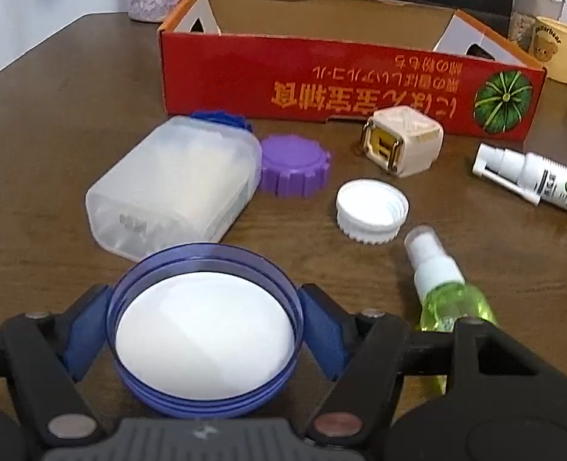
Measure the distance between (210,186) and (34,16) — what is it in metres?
0.726

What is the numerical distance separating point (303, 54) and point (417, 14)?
0.280 meters

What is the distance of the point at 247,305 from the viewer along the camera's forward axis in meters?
0.146

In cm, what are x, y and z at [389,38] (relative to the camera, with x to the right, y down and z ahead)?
(14.1, -23.8, 53.2)

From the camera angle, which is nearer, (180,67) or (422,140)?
(422,140)

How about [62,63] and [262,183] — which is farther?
[62,63]

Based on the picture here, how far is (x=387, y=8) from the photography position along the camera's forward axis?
0.506 metres

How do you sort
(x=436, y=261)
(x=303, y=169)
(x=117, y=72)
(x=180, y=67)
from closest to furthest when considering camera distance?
(x=436, y=261) → (x=303, y=169) → (x=180, y=67) → (x=117, y=72)

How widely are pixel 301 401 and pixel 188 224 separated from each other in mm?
92

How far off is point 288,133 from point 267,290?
8.55 inches

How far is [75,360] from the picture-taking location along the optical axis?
0.339 ft

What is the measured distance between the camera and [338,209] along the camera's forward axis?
255mm

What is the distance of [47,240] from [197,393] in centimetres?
15.9

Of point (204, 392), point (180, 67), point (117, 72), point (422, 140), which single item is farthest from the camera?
point (117, 72)

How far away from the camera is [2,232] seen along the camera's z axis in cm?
23.0

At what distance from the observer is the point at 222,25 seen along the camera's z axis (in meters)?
0.519

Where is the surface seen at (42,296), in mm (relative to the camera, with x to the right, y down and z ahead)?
(-117, 35, 200)

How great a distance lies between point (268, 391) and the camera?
0.123 meters

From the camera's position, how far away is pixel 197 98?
347mm

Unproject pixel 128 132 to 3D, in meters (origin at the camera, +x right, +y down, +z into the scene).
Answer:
(-0.119, -0.076, 0.332)

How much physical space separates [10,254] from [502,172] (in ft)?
1.085

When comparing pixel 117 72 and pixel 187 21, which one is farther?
pixel 117 72

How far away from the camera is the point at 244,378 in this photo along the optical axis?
12.7cm
